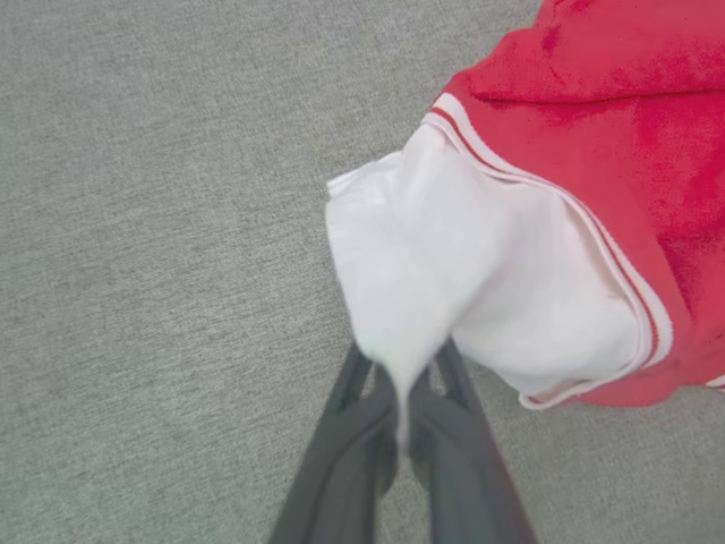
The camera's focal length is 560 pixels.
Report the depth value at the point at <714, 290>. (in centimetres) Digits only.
18.4
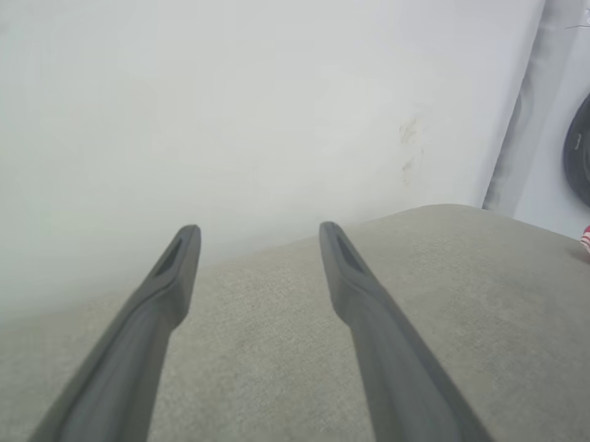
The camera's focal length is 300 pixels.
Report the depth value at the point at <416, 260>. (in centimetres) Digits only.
37.9
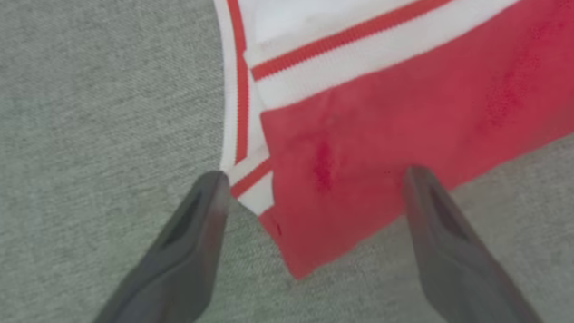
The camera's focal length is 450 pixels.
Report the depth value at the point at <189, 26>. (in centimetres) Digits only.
14.9
